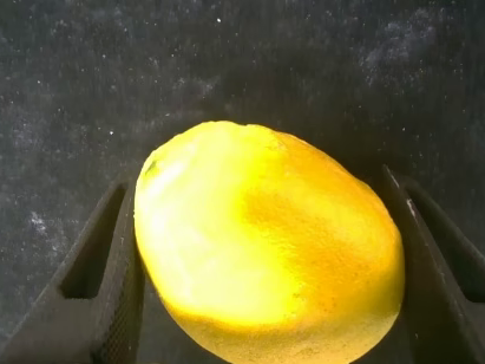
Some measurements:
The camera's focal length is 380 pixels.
the yellow oval lemon-like fruit at pixel (269, 241) width (real) = 0.072 meters.
